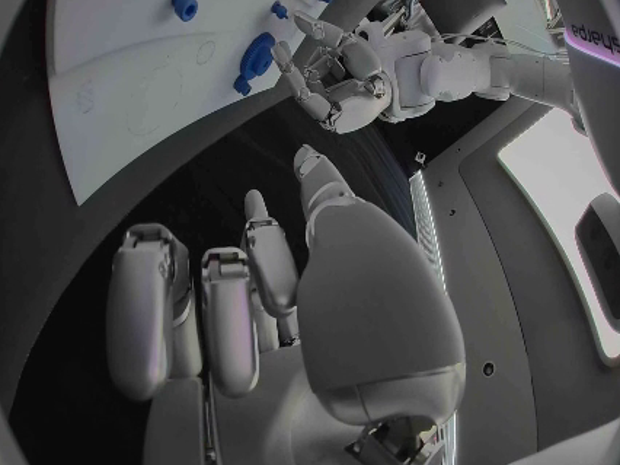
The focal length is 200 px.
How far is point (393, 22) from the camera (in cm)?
109.0
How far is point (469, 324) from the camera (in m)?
1.172
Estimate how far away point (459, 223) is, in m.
1.727
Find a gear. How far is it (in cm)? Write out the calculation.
Location: (252, 61)
Opposite edges: (246, 76), (271, 35)
Span in pixels = sqrt((271 - 246)^2 + (76 - 35)^2) = 48 px
Physical span ≈ 5.6 cm
Distance from the camera = focal length * physical span / span in pixels = 200 * 5.6 / 48 = 23.3 cm
